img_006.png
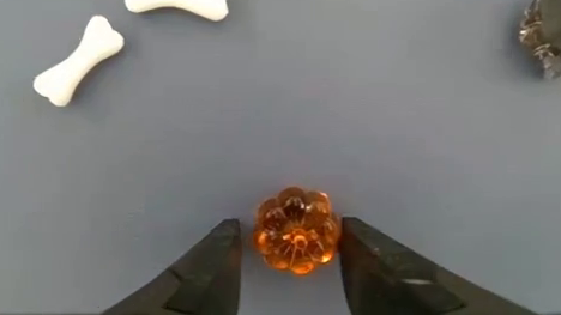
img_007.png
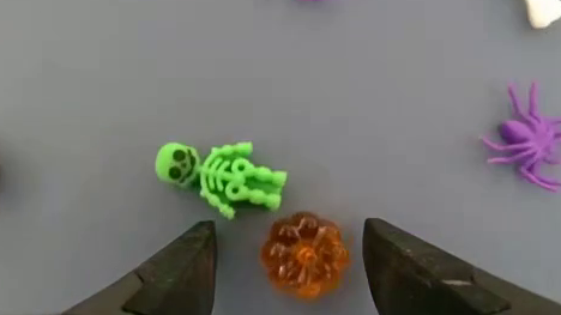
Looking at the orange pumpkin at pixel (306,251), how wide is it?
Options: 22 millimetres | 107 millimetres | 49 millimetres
22 millimetres
